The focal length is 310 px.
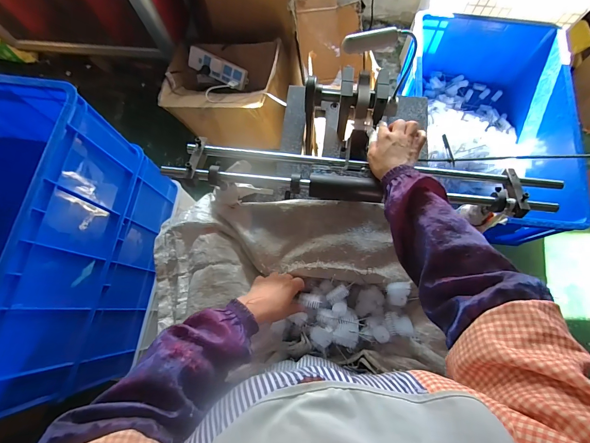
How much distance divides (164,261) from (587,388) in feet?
2.097

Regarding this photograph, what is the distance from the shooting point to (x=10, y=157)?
95.4cm

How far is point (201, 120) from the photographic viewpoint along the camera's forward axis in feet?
3.956

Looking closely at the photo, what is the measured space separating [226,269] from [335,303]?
21.2 centimetres

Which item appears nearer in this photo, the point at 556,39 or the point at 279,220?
the point at 279,220

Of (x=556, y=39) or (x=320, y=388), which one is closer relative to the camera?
(x=320, y=388)

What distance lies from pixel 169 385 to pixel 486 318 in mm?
343

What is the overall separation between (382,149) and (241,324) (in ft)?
1.081

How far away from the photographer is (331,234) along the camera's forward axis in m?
0.608

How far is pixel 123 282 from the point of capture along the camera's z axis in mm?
896

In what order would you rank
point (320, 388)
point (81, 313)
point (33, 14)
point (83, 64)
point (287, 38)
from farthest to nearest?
point (83, 64) > point (33, 14) > point (287, 38) > point (81, 313) > point (320, 388)

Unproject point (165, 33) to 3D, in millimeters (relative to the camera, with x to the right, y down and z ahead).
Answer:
(-485, -718, 1220)

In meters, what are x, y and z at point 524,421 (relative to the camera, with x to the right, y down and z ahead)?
(0.160, 0.138, 0.206)

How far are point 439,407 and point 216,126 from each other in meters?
1.171

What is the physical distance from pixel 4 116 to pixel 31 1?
794mm

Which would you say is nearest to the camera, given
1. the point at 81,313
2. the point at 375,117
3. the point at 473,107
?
the point at 375,117

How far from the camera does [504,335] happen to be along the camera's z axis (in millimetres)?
274

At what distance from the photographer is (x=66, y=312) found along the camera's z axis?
695 millimetres

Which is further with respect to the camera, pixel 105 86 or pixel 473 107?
pixel 105 86

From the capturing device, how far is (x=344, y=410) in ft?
0.774

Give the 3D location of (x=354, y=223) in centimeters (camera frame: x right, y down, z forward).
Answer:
(12.0, 0.2, 60.5)

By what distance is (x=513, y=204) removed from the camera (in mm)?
475

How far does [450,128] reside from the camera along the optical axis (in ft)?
3.148
